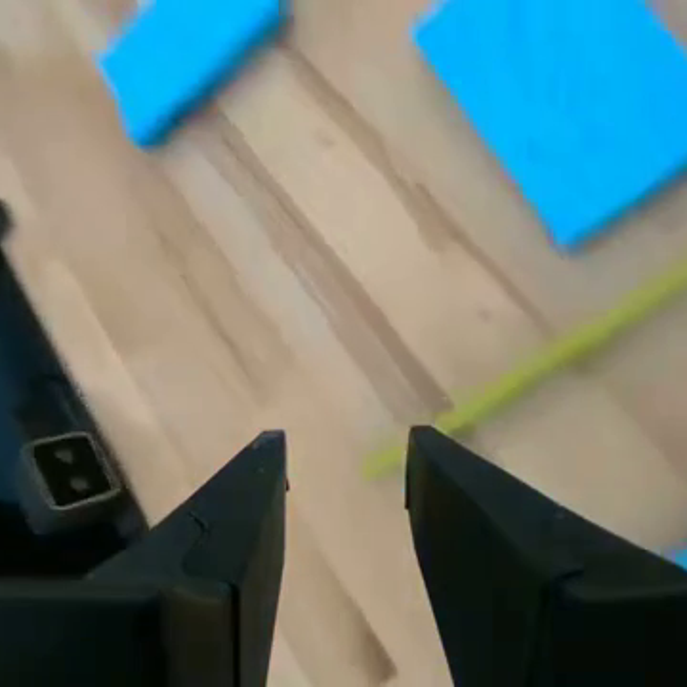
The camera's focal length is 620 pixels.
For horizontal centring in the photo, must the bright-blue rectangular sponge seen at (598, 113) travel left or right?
left
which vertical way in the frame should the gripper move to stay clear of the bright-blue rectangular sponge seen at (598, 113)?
down
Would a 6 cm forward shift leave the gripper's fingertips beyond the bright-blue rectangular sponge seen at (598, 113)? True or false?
false
